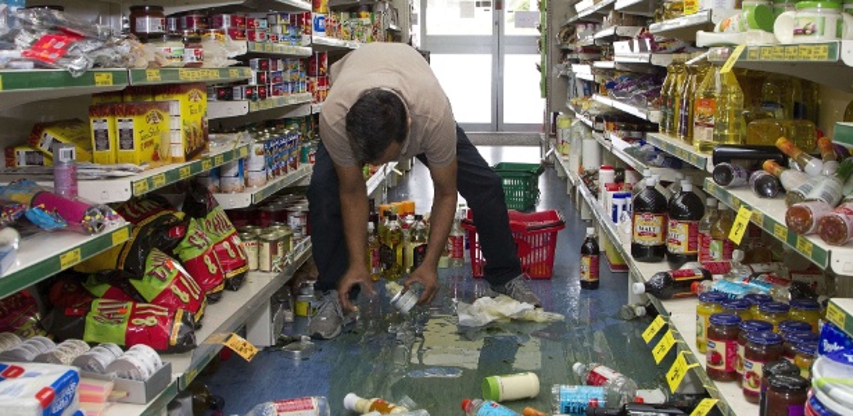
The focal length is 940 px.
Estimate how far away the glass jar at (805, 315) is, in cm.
275.7
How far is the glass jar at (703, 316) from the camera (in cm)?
310.0
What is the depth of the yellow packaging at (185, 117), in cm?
363.3
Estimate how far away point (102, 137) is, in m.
3.383
